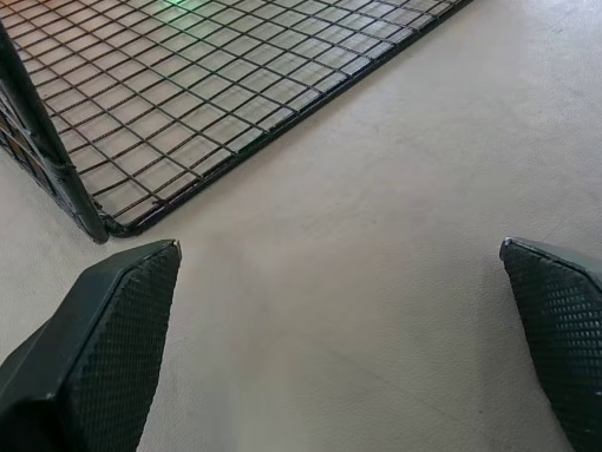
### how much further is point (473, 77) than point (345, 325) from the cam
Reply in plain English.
From the viewpoint, point (473, 77) is farther than point (345, 325) by approximately 53 millimetres.

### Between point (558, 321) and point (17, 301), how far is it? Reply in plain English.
Measured in 3D, the distance from point (17, 301) to point (558, 321) is 118 millimetres.

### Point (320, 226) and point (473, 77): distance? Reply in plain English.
distance from point (320, 226) to point (473, 77) is roughly 82 millimetres

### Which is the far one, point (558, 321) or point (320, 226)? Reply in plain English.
Of point (558, 321) and point (320, 226), the one farther from the camera is point (320, 226).

